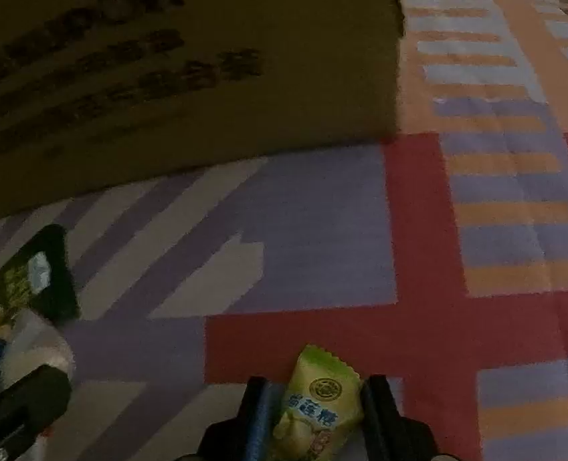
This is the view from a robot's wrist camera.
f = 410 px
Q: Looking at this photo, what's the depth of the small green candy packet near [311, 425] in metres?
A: approx. 0.107 m
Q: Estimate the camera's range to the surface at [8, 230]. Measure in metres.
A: approx. 0.197 m
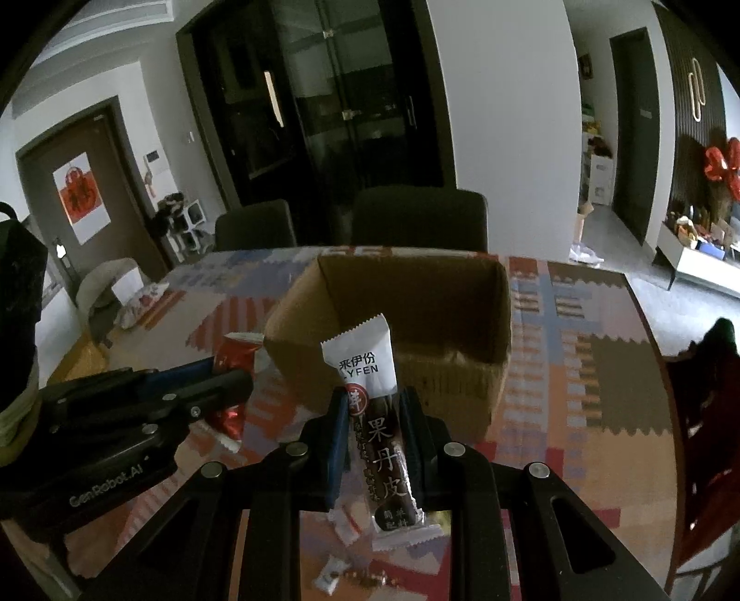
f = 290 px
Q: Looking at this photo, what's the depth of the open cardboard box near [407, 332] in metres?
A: approx. 0.400 m
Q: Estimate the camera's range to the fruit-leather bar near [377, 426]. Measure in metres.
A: approx. 0.108 m
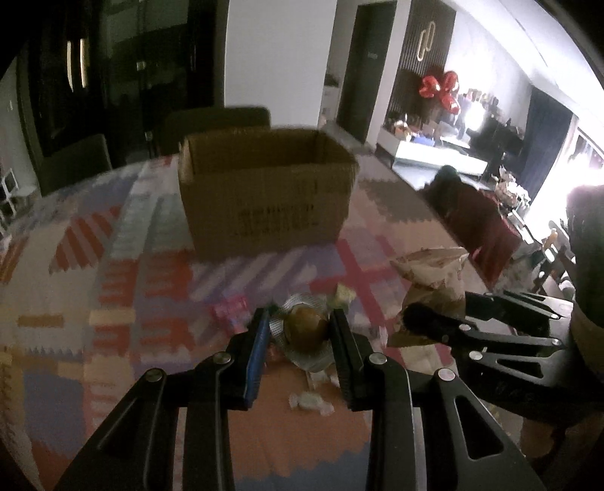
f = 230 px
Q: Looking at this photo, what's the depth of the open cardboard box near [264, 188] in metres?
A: approx. 0.267 m
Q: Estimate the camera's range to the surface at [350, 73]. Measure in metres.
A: approx. 2.542 m
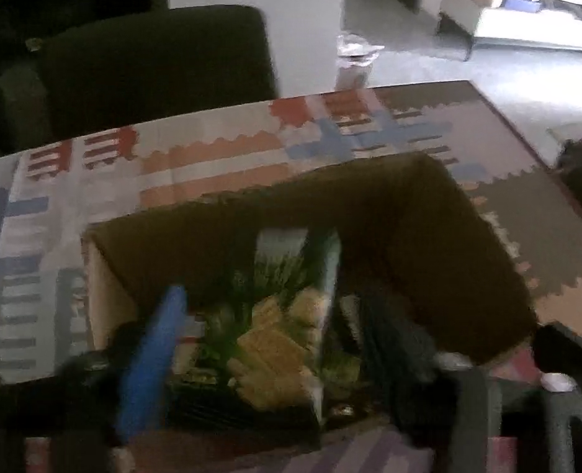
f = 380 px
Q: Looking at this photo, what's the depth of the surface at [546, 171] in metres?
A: approx. 0.453 m
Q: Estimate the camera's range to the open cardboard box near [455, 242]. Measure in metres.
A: approx. 0.249 m
